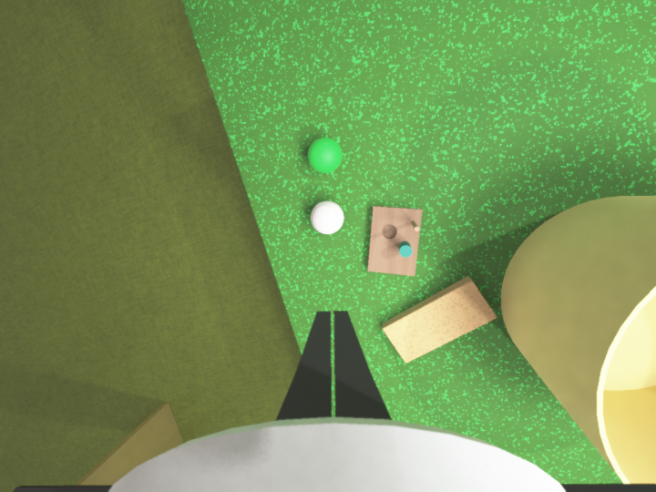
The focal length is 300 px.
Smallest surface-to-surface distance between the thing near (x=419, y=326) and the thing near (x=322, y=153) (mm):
193
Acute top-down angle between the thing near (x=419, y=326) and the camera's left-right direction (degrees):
35
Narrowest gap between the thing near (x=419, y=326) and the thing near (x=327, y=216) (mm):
132
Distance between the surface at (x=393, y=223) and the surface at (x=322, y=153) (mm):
115
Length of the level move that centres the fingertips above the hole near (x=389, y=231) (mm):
17
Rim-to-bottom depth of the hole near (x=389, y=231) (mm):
8
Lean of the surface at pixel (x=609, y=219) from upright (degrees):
0
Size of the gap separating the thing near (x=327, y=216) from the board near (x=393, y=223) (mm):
34
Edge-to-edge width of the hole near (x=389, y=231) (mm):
17
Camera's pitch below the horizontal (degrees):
74
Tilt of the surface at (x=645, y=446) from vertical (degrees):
0
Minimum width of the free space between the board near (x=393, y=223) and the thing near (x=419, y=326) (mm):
34
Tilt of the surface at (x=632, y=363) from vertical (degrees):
90
